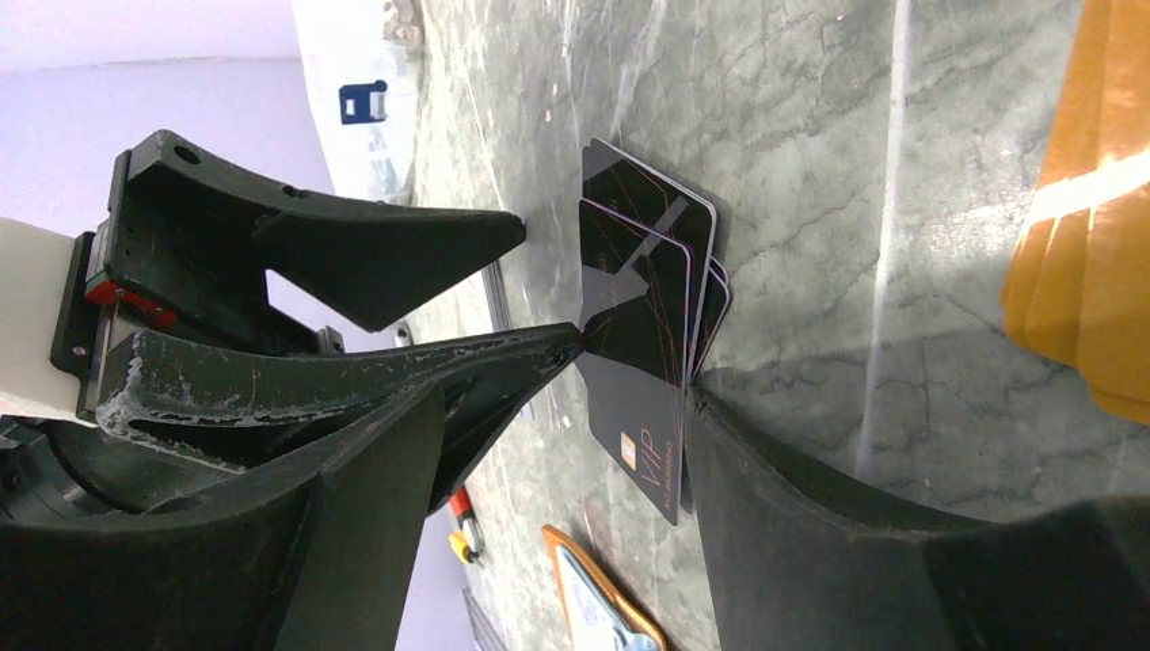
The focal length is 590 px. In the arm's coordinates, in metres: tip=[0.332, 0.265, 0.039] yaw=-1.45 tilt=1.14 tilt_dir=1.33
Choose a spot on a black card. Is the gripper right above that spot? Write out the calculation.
Black card: at (636, 263)
Going straight down, the gripper lands at: (659, 367)
Error right in the image ≈ -0.014 m
Error up in the image ≈ 0.025 m
Image right, in the arm's axes = (cos(yaw), sin(yaw)) = (cos(-1.45), sin(-1.45)) = (0.121, -0.993)
Image up, in the arm's axes = (-sin(yaw), cos(yaw)) = (0.993, 0.121)
Move = error right × image right + error up × image up = -0.014 × (0.121, -0.993) + 0.025 × (0.993, 0.121) = (0.023, 0.017) m
New position = tip + move = (0.332, 0.265) + (0.023, 0.017) = (0.355, 0.282) m
Length of the move = √(0.023² + 0.017²) = 0.029 m
Lined up (within 0.02 m)? 0.029 ≥ 0.02, so no
